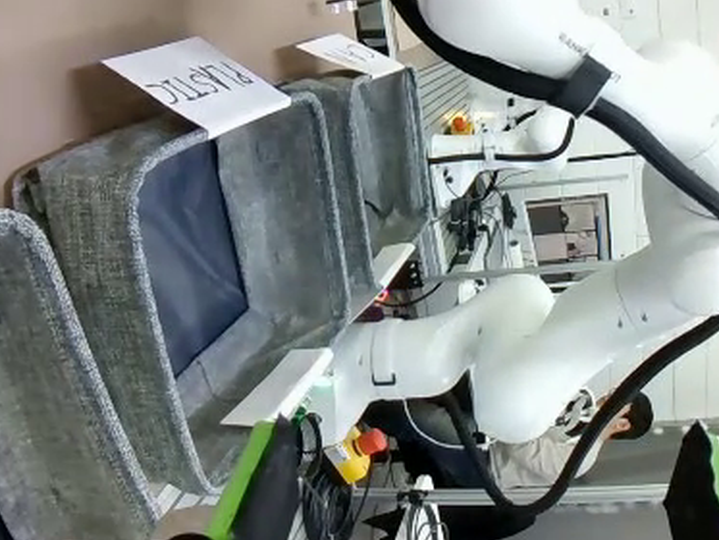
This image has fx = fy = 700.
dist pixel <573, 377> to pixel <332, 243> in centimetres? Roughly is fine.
38
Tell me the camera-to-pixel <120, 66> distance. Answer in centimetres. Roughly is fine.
43
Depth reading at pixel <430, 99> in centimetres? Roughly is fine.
216
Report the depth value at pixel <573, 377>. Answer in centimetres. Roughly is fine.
83
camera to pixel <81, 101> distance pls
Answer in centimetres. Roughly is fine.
45
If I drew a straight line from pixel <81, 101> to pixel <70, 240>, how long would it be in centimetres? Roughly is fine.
13
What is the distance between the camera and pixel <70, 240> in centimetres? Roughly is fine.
38
